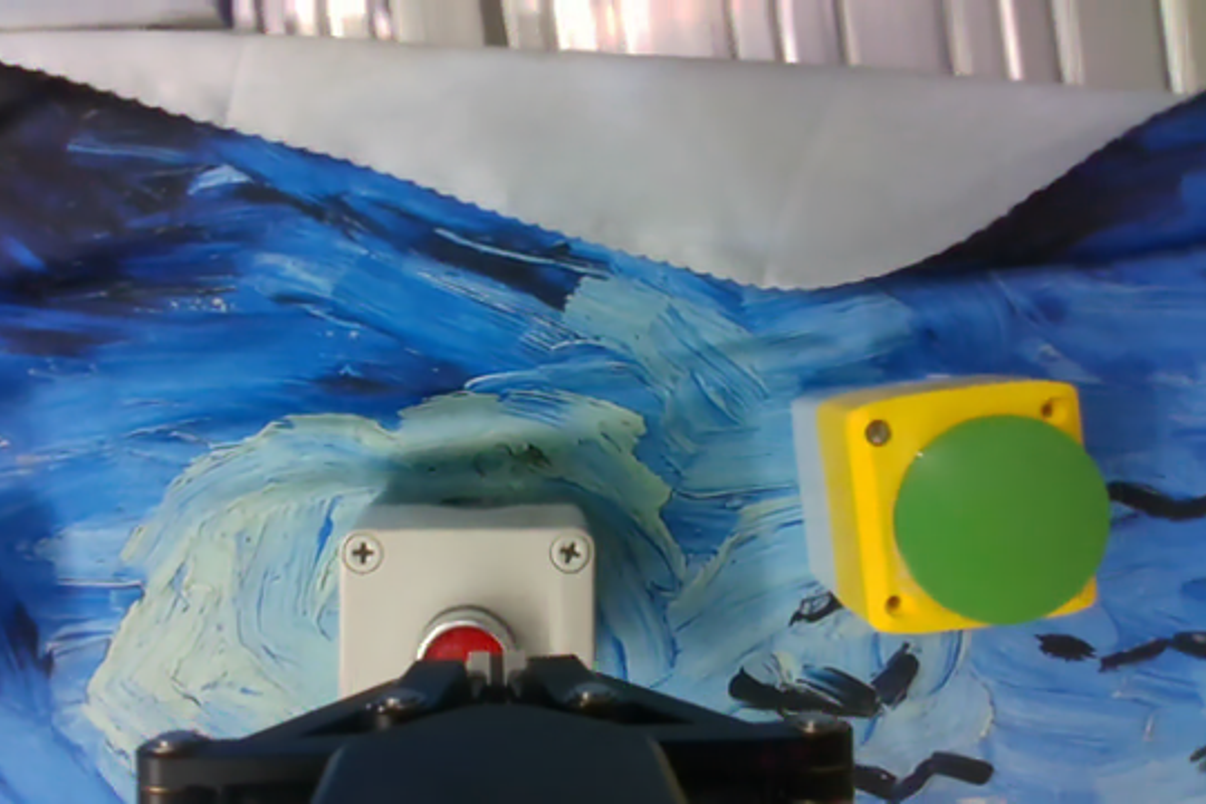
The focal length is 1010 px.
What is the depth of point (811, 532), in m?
0.364
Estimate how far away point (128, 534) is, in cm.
36.9
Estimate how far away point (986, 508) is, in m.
0.286
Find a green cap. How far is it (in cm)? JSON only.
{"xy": [1001, 505], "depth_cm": 28.6}
